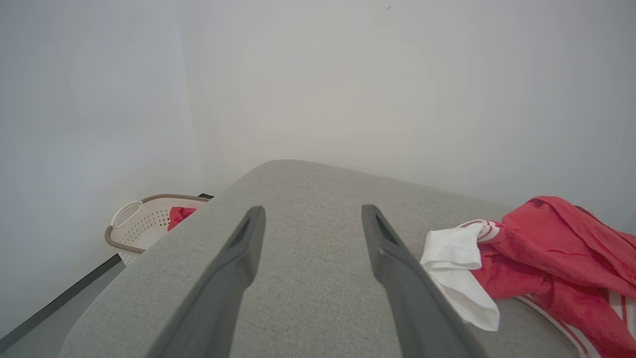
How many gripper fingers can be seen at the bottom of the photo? There are two gripper fingers.
I want to know how far the garment seen at 551,258 is from the spot at pixel 301,190. Measure in metres. Number only. 0.345
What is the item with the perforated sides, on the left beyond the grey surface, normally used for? Holding laundry
The spot at pixel 471,199 and the spot at pixel 394,122: which is further from the camera? spot at pixel 394,122
Tell me the distance from the viewpoint to the garment seen at 551,258. Measure in metres. Number only. 0.228
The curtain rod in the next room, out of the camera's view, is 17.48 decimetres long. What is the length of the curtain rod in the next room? The curtain rod is 17.48 decimetres long.
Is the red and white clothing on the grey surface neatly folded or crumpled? Crumpled
How far from the camera would you say the spot at pixel 299,217 is, in metres? Number only. 0.381
